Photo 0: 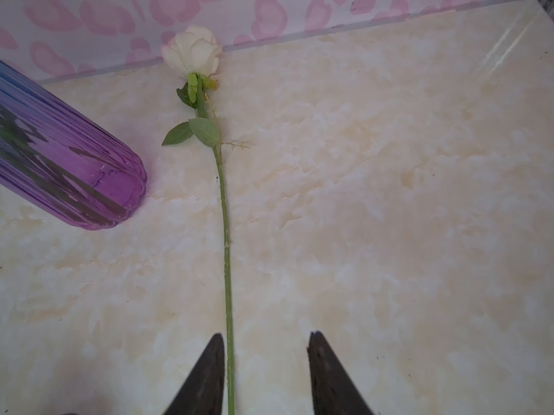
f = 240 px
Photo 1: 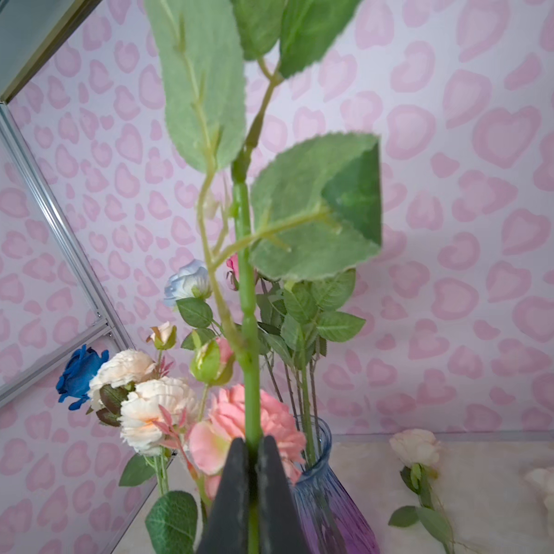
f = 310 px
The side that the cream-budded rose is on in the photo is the right.
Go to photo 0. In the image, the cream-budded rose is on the left.
